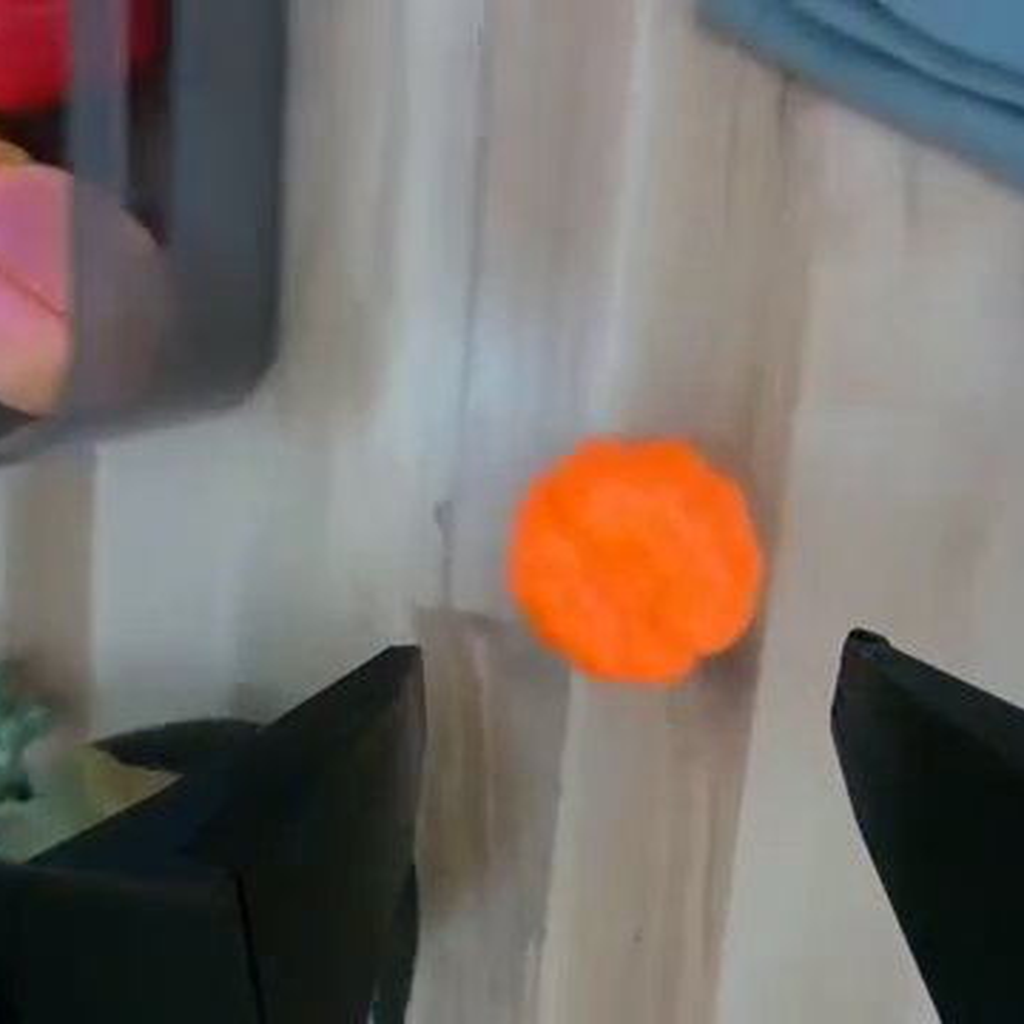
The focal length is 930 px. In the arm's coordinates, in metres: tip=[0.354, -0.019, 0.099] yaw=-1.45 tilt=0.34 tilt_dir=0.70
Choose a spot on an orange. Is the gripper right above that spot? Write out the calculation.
Orange: at (638, 558)
Spot straight below the gripper: (662, 597)
Gap right in the picture ~ -0.005 m
Gap up in the picture ~ 0.008 m
Picture right, in the arm's axes = (cos(yaw), sin(yaw)) = (cos(-1.45), sin(-1.45)) = (0.121, -0.993)
Picture up, in the arm's axes = (-sin(yaw), cos(yaw)) = (0.993, 0.121)
Move = gap right * picture right + gap up * picture up = -0.005 * (0.121, -0.993) + 0.008 * (0.993, 0.121) = (0.007, 0.006) m
Target = tip + move = (0.354, -0.019) + (0.007, 0.006) = (0.361, -0.013) m
Length of the move = sqrt(0.007**2 + 0.006**2) = 0.009 m
Lined up (within 0.02 m)? 0.009 < 0.02, so yes
